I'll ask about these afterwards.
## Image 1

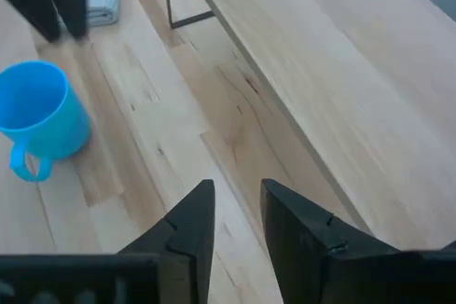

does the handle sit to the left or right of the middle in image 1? Left.
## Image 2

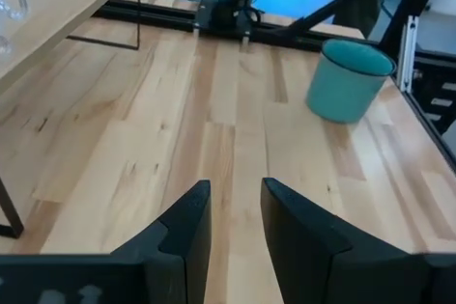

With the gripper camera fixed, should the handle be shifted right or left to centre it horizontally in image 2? Right.
